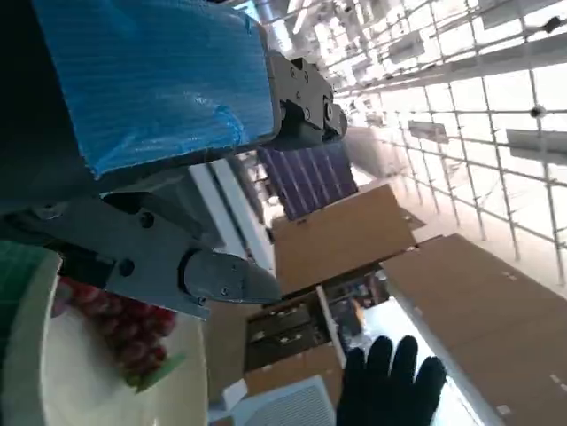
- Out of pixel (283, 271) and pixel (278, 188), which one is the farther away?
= pixel (283, 271)
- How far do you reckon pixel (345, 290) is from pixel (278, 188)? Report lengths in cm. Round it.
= 347
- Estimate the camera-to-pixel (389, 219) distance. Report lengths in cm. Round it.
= 461
